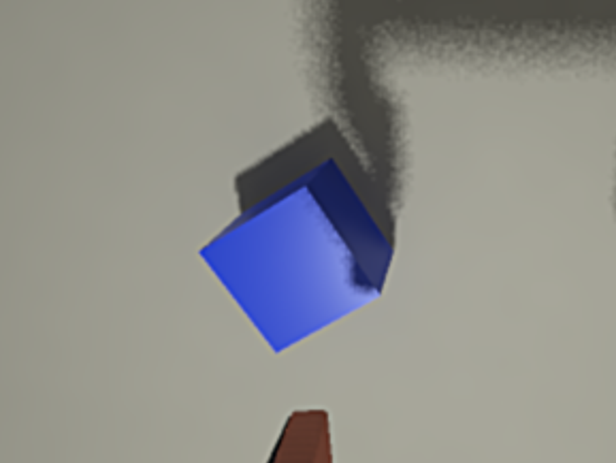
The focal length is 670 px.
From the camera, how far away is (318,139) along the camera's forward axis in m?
0.209

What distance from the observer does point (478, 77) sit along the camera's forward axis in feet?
0.630

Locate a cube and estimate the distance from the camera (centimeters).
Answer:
(301, 257), 18.3 centimeters

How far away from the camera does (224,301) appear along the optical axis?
23.4 cm

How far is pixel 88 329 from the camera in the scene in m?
0.249

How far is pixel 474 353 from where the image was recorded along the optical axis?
0.219 m

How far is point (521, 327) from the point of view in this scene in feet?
0.697
